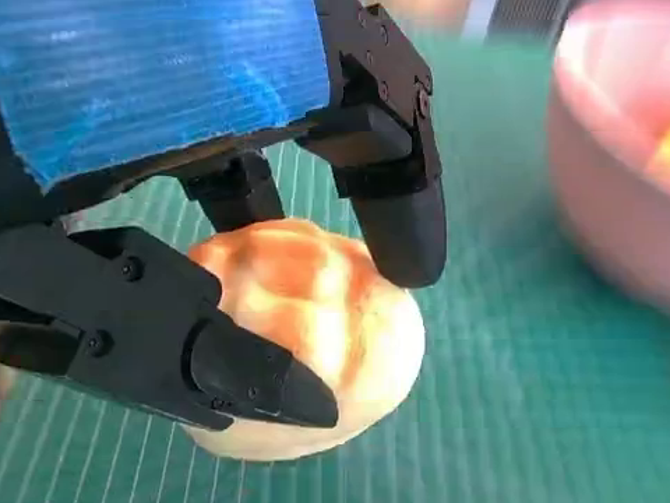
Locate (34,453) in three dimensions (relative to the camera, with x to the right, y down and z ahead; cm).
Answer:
(-10.9, 7.3, 19.6)

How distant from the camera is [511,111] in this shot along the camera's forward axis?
15.00 inches

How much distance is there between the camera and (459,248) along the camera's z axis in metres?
0.29

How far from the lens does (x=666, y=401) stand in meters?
0.24

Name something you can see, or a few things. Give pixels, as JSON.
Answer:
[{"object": "bun", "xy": [318, 351]}]

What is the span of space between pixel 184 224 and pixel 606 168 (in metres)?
0.20

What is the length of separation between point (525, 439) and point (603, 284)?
106 millimetres

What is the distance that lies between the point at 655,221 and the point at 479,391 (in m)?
0.10

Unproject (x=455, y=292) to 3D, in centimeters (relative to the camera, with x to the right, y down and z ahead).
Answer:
(5.9, 2.0, 26.8)

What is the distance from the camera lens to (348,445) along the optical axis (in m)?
0.21

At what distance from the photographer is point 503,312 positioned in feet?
0.86

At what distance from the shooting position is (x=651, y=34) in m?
0.30

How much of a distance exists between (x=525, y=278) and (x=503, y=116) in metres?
0.14

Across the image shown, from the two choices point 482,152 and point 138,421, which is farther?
point 482,152

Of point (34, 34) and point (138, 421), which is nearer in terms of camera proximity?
point (34, 34)

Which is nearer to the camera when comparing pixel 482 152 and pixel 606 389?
pixel 606 389

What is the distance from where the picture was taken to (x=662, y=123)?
319mm

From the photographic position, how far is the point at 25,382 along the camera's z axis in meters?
0.21
